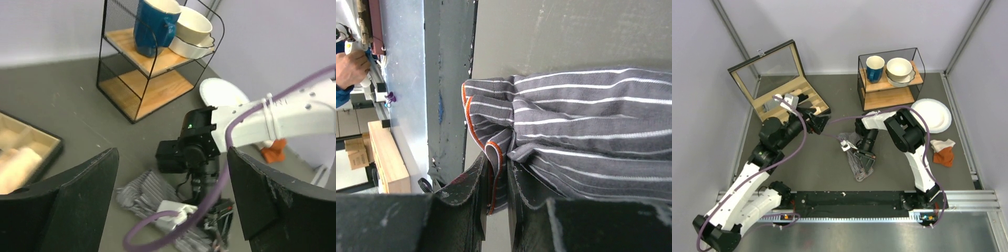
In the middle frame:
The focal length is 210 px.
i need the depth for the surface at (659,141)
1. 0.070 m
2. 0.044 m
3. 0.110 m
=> 1
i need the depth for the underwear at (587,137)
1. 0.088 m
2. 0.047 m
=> 1
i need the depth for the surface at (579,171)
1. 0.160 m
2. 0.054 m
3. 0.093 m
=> 3
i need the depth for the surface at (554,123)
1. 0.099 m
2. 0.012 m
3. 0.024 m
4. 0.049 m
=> 1
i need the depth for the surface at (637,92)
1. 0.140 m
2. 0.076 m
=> 2
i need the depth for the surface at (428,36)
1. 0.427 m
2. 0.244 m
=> 2
